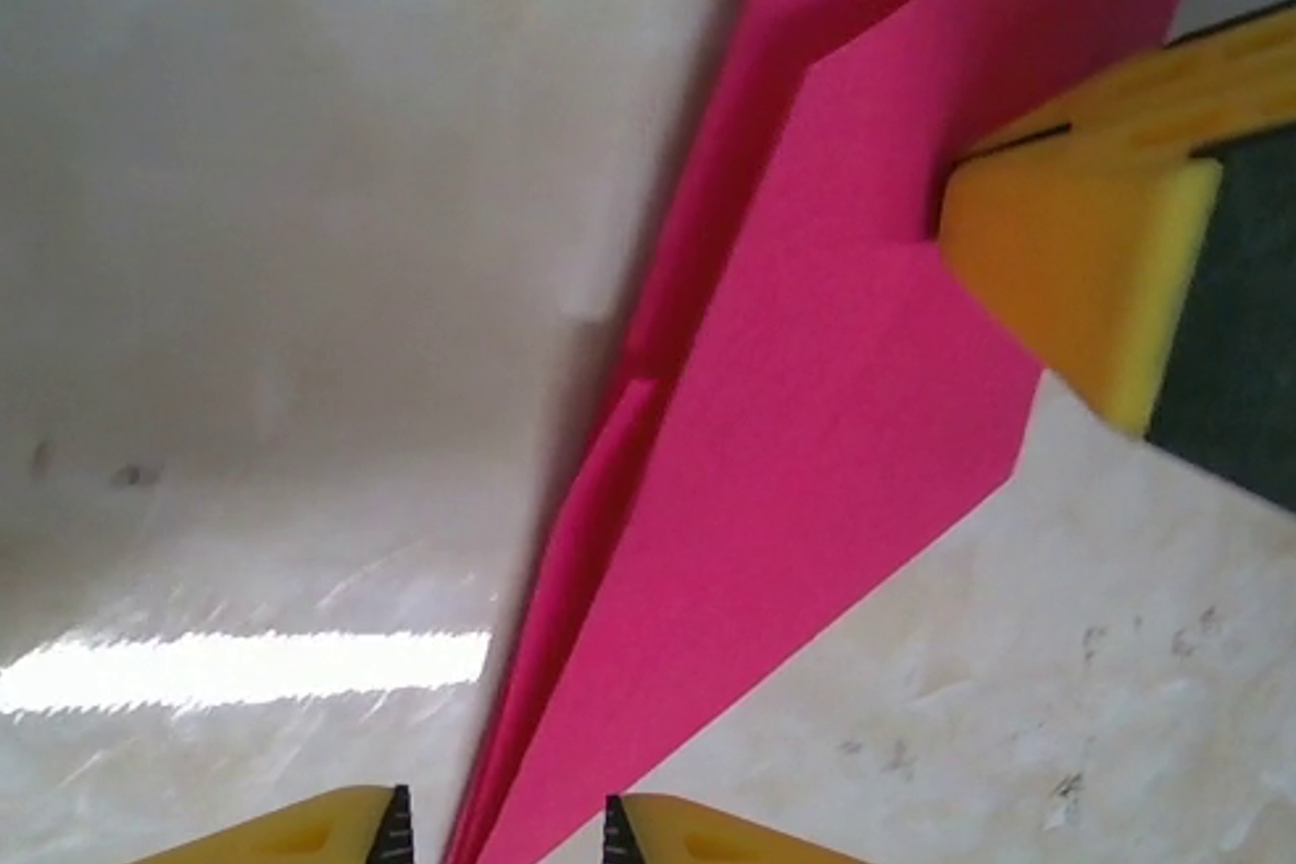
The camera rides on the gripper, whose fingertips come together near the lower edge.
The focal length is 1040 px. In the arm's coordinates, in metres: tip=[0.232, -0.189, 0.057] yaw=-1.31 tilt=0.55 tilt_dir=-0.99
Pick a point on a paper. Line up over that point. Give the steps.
Paper: at (838, 412)
Spot straight below the gripper: (329, 641)
Error right in the picture ≈ 0.081 m
Error up in the picture ≈ 0.022 m
Picture right, in the arm's axes = (cos(yaw), sin(yaw)) = (cos(-1.31), sin(-1.31)) = (0.258, -0.966)
Picture up, in the arm's axes = (-sin(yaw), cos(yaw)) = (0.966, 0.258)
Move = error right × picture right + error up × picture up = 0.081 × (0.258, -0.966) + 0.022 × (0.966, 0.258) = (0.042, -0.073) m
Target = tip + move = (0.232, -0.189) + (0.042, -0.073) = (0.274, -0.262) m
Distance to move = √(0.042² + (-0.073)²) = 0.084 m
Lined up to begin with (within 0.02 m)? 0.084 ≥ 0.02, so no
